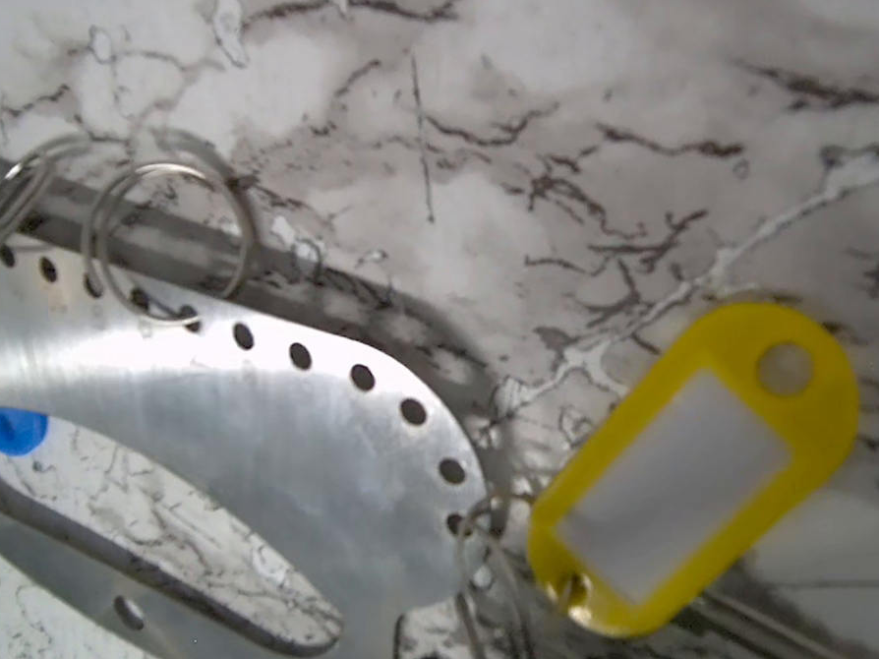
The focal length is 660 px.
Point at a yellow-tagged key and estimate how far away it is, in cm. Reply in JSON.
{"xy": [692, 471], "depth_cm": 7.9}
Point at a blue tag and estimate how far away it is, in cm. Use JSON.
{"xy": [6, 430], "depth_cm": 13.9}
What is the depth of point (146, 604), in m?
0.134
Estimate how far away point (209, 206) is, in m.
0.105
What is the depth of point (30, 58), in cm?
11.2
